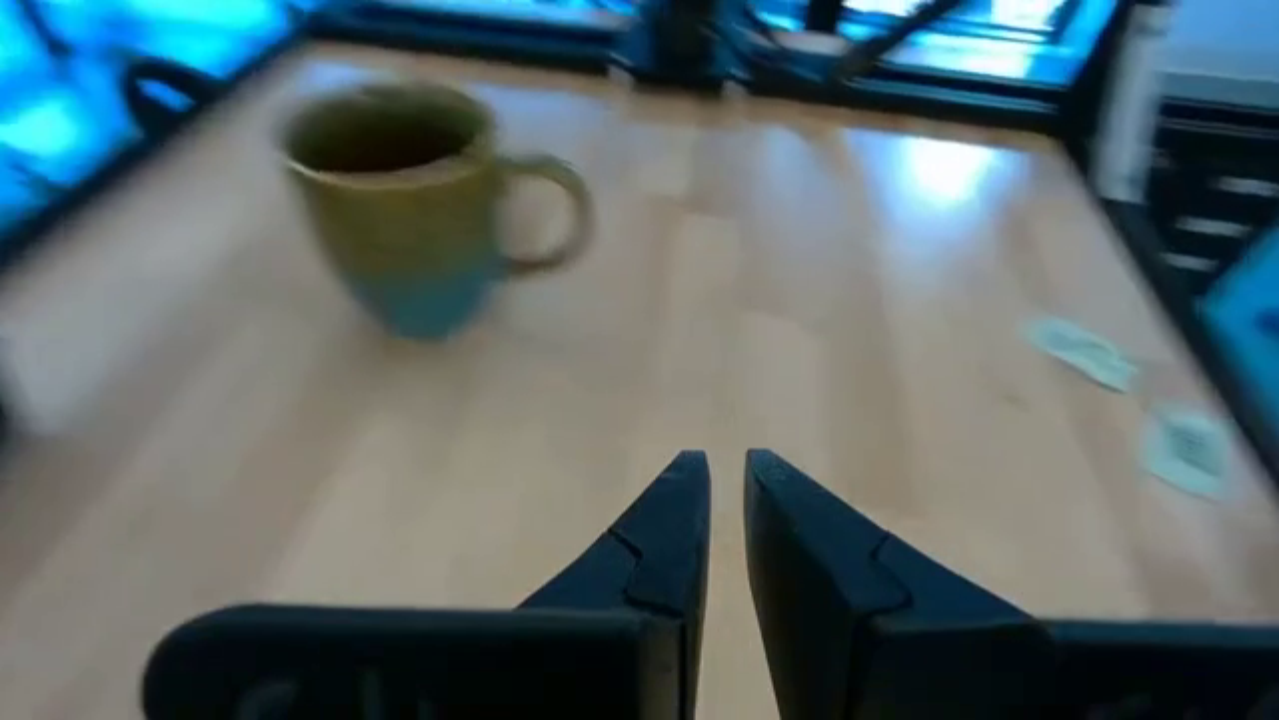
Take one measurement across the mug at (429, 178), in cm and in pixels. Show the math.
True size ~ 11.8 cm
Opposite edges: (373, 85), (492, 281)
Size in pixels = sqrt((492 - 373)**2 + (281 - 85)**2) = 229 px
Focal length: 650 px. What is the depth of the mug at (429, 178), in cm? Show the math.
Depth = focal length * true size / size in pixels = 650 * 11.8 / 229 = 33.5 cm
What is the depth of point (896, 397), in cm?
35.9
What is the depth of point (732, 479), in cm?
31.5
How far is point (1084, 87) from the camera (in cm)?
55.7
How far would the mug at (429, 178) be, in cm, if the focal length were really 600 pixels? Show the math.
Depth = focal length * true size / size in pixels = 600 * 11.8 / 229 = 30.9 cm
